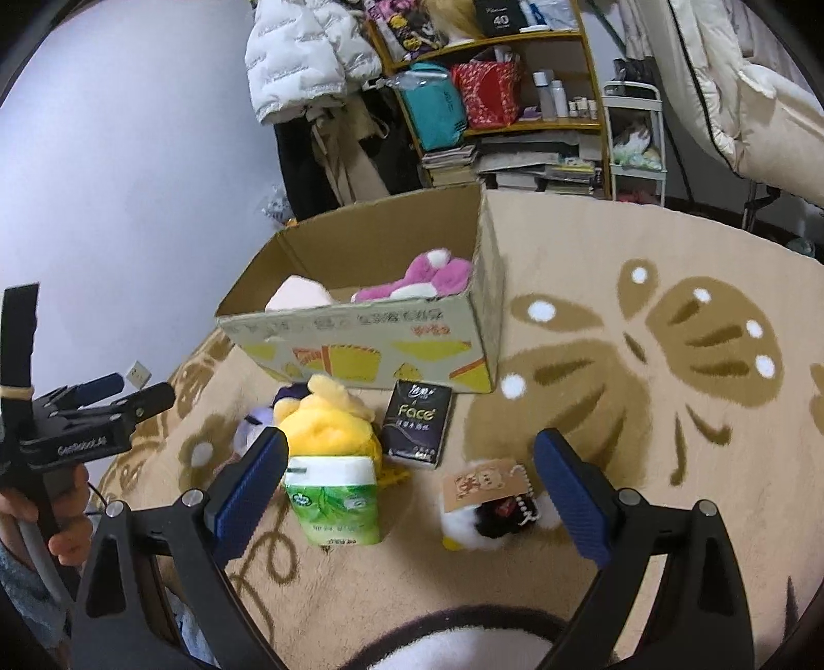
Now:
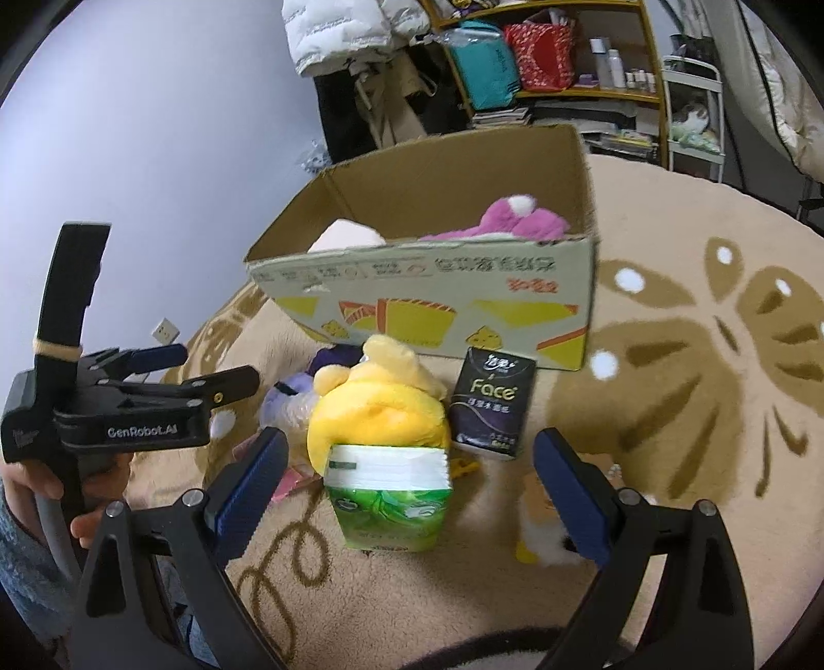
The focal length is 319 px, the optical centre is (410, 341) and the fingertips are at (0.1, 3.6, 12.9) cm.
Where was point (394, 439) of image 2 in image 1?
[334, 450]
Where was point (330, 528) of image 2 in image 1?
[296, 533]
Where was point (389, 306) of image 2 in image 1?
[330, 351]
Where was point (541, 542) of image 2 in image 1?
[463, 532]
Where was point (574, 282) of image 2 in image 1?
[462, 325]
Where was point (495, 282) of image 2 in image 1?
[403, 330]
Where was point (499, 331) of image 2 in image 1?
[417, 366]
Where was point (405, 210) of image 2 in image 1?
[347, 264]
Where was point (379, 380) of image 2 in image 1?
[320, 407]
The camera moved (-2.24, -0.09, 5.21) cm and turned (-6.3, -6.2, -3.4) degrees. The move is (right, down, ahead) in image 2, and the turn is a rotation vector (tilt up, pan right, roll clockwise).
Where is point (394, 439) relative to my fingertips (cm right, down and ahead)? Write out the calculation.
Match in image 1: (334, 450)
Lens distortion: too large to triangulate
Estimated depth ≈ 14.2 cm
Right of the camera ≈ -0.8 cm
Down from the camera ≈ 4.5 cm
From the fingertips = (right, down, depth) - fingertips = (-0.8, 4.5, 14.2) - (0.1, 3.6, 12.9) = (-0.9, 0.9, 1.3) cm
Would closing now pinch that exact spot? maybe
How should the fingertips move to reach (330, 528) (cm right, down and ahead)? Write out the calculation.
Match in image 1: (296, 533)
Lens distortion: too large to triangulate
Estimated depth ≈ 18.4 cm
Right of the camera ≈ -5.5 cm
Down from the camera ≈ 12.6 cm
From the fingertips = (right, down, depth) - fingertips = (-5.5, 12.6, 18.4) - (0.1, 3.6, 12.9) = (-5.6, 9.0, 5.5) cm
Would closing now pinch that exact spot? no
